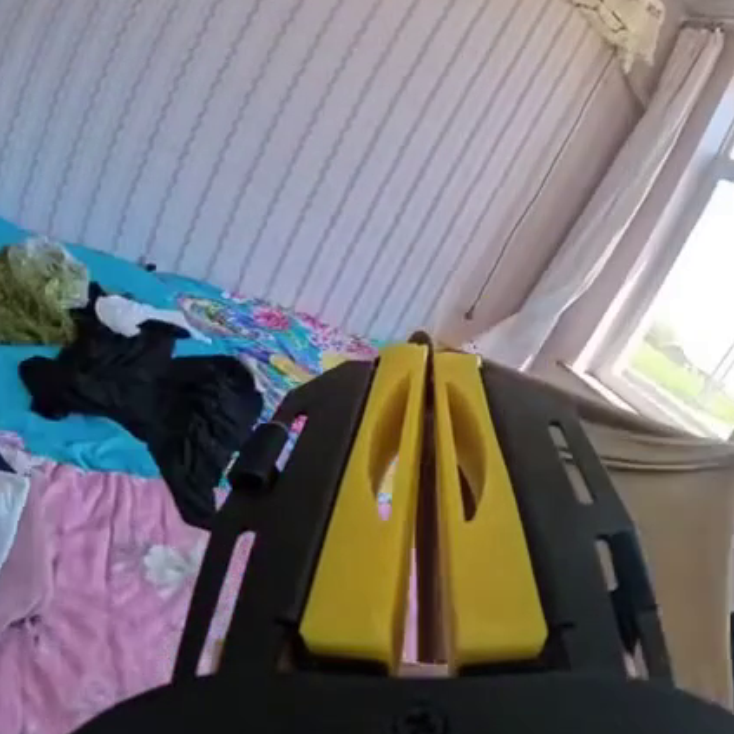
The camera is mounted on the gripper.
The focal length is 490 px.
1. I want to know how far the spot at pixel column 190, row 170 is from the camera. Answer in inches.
The depth is 71.2 in.
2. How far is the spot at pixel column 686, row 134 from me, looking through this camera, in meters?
The depth is 1.992 m.
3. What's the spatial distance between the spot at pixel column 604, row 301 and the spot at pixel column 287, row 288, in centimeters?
159.4 cm
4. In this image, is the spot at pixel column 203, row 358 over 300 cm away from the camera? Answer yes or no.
no
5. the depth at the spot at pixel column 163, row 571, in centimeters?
Roughly 79.4 cm from the viewpoint.
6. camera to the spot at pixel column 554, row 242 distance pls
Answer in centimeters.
253.4 cm from the camera.
